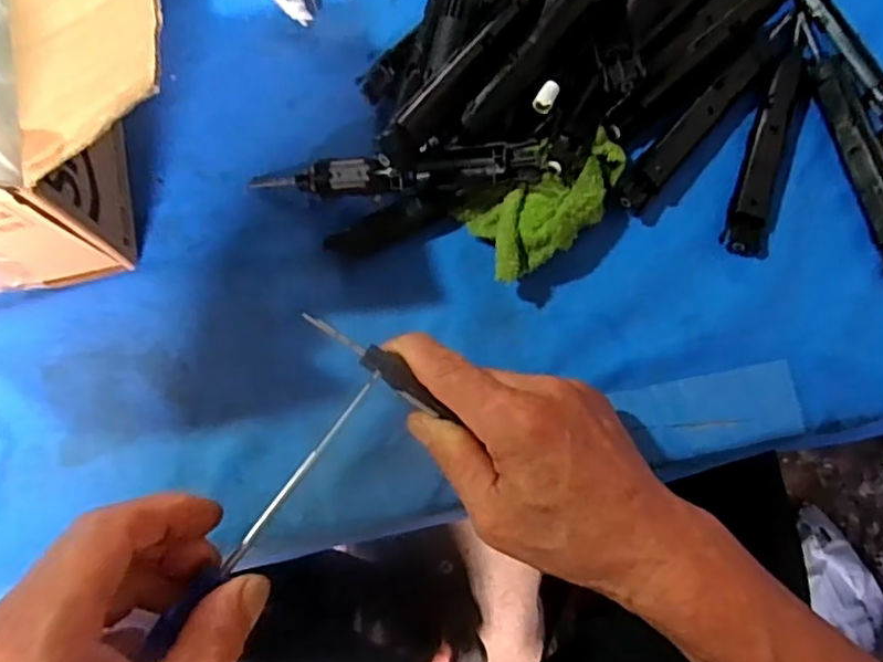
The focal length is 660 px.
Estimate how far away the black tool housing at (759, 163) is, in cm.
39.0
